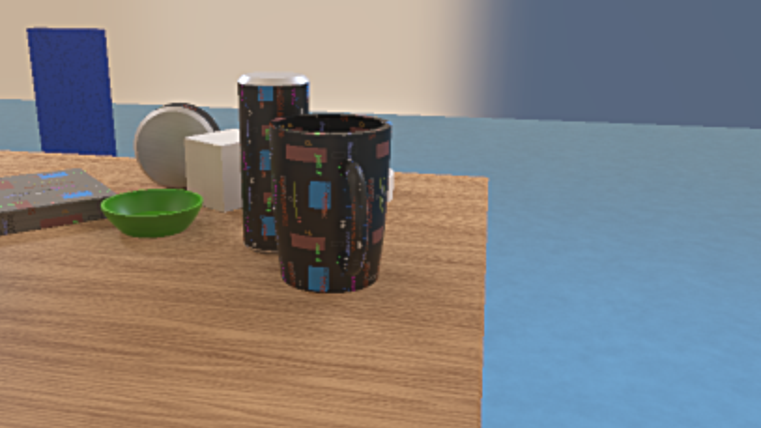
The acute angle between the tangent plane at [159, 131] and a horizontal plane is 90 deg.
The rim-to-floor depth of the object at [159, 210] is 0.7 inches.
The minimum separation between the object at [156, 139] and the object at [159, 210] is 2.9 inches.
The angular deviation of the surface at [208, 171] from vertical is 0 deg.
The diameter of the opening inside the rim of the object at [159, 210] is 3.1 inches.
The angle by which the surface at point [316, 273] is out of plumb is 6 deg.
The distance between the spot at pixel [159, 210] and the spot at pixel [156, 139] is 4.0 inches.
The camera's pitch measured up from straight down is 73 deg.
